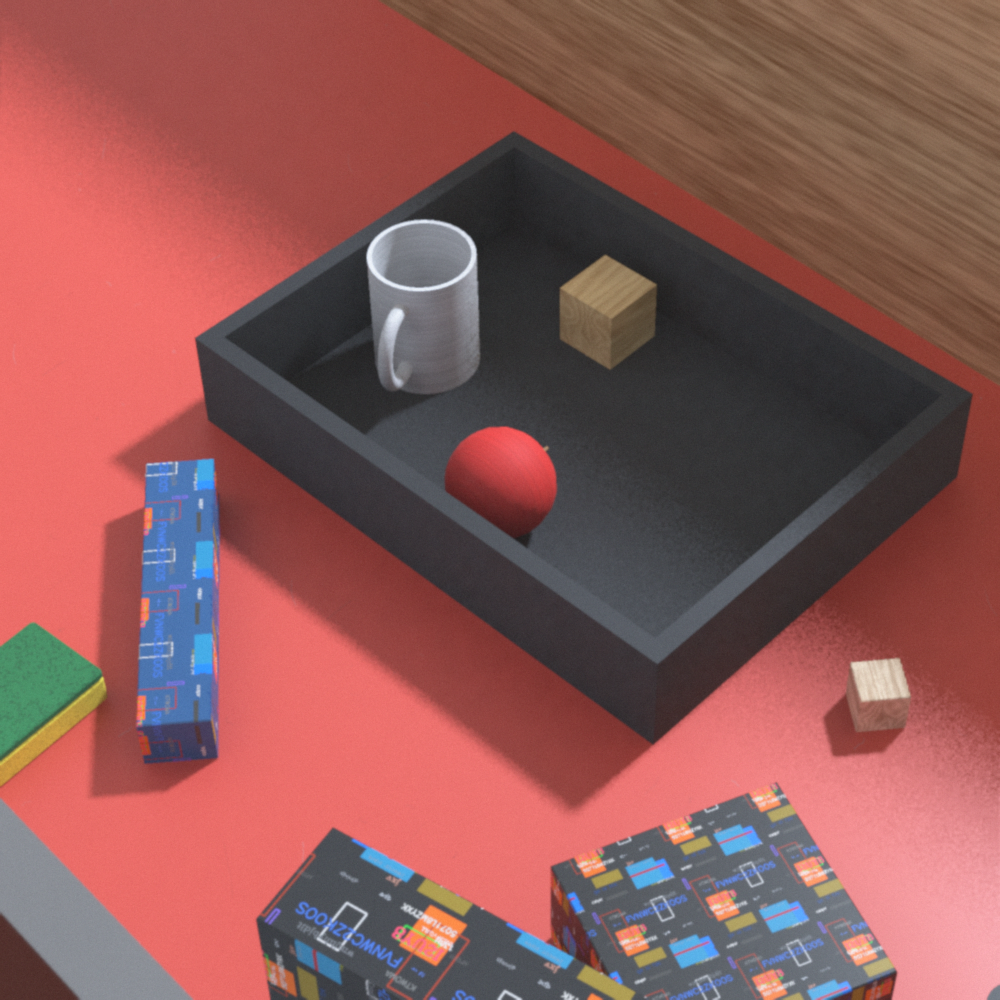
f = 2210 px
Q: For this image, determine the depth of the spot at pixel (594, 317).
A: 150 centimeters
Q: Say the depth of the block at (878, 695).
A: 128 centimeters
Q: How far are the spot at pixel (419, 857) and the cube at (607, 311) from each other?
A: 42 centimeters
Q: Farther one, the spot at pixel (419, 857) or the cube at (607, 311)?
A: The cube at (607, 311)
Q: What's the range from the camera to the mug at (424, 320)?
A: 145 centimeters
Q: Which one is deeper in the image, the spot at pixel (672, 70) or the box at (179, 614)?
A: The spot at pixel (672, 70)
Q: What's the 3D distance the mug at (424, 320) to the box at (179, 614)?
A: 27 centimeters
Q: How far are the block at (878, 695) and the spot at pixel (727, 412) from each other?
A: 27 centimeters
